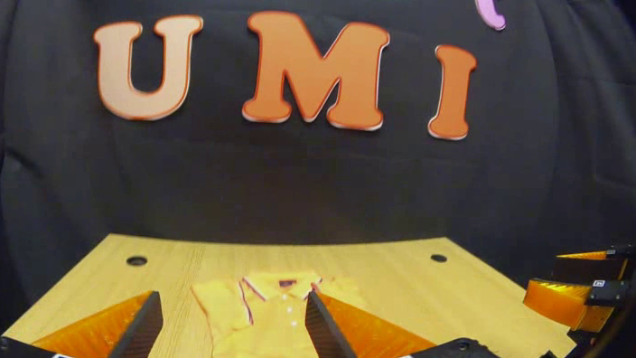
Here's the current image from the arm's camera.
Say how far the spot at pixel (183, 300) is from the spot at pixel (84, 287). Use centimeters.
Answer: 22.0
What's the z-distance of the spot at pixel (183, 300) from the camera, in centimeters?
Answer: 47.6
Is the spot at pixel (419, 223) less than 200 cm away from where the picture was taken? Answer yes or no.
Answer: yes
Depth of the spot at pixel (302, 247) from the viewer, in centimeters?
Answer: 79.3
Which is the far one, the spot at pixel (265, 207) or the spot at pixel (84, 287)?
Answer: spot at pixel (265, 207)
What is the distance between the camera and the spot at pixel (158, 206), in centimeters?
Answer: 70.0
